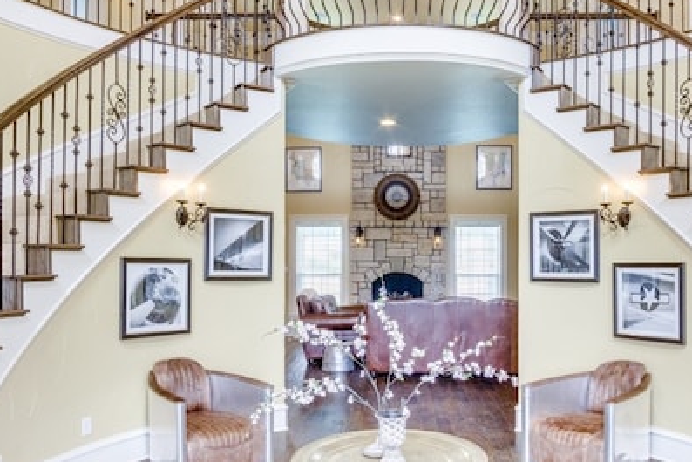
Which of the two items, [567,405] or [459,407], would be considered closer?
[567,405]

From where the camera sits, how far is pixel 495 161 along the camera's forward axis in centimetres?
1215

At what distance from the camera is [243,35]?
6001mm

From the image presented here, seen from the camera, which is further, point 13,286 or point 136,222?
point 136,222

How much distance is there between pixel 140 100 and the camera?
18.8 ft

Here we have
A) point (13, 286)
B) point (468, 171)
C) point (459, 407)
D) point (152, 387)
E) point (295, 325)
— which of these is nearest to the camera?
point (295, 325)

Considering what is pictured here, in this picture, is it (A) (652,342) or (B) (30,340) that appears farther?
(A) (652,342)

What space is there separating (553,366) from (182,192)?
3.43m

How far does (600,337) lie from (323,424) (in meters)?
2.63

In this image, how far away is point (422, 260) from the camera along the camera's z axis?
12.1 metres

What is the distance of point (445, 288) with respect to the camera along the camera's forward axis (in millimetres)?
11999

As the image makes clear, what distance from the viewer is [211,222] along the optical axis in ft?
16.8

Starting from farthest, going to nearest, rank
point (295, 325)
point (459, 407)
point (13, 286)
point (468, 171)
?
point (468, 171) > point (459, 407) > point (13, 286) > point (295, 325)

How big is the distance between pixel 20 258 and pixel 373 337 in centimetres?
430

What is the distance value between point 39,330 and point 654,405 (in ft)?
14.5

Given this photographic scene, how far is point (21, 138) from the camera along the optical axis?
5237 mm

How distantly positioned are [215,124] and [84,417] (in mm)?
2422

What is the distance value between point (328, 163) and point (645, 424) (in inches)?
363

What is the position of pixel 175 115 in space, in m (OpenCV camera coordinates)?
(-1.47, -1.00, 5.52)

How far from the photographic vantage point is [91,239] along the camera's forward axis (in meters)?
4.23

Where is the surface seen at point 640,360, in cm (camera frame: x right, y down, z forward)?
(236, 103, 456)

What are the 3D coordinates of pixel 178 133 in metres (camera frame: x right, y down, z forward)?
(-1.32, -0.77, 5.02)

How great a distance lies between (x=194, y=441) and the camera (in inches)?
161
